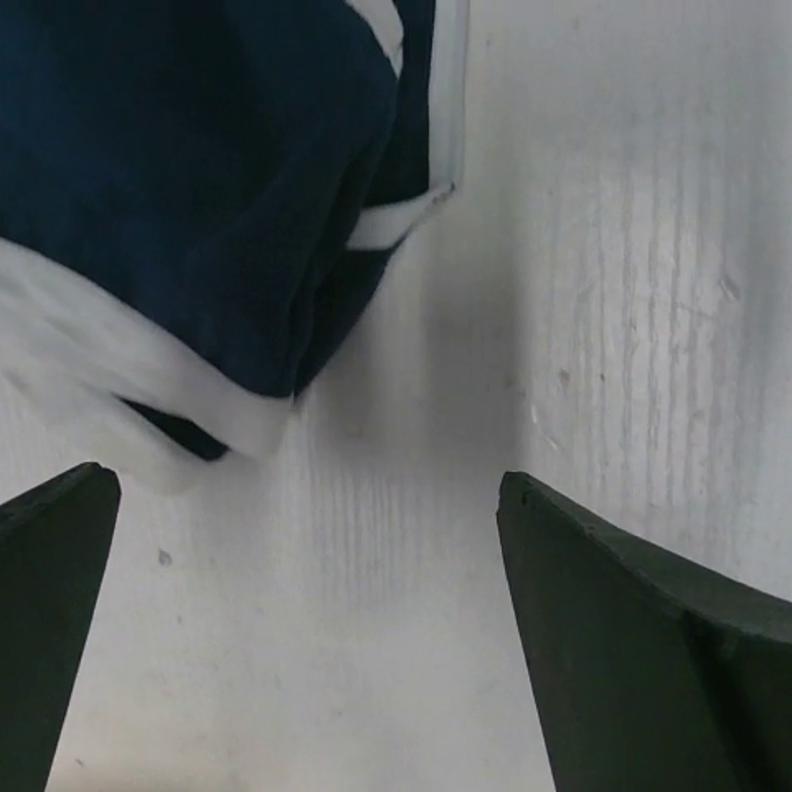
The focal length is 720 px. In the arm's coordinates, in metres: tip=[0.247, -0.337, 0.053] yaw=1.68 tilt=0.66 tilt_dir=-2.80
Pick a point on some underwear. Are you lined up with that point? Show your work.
Underwear: pixel (127, 182)
Spot straight below the gripper: (337, 431)
Error right in the picture ≈ -0.046 m
Error up in the picture ≈ 0.062 m
Picture right, in the arm's axes = (cos(yaw), sin(yaw)) = (cos(1.68), sin(1.68)) = (-0.109, 0.994)
Picture up, in the arm's axes = (-sin(yaw), cos(yaw)) = (-0.994, -0.109)
Move = error right * picture right + error up * picture up = -0.046 * (-0.109, 0.994) + 0.062 * (-0.994, -0.109) = (-0.057, -0.052) m
New position = tip + move = (0.247, -0.337) + (-0.057, -0.052) = (0.190, -0.389) m
Length of the move = sqrt((-0.057)^2 + (-0.052)^2) = 0.077 m
Lined up (within 0.02 m)? 0.077 >= 0.02, so no
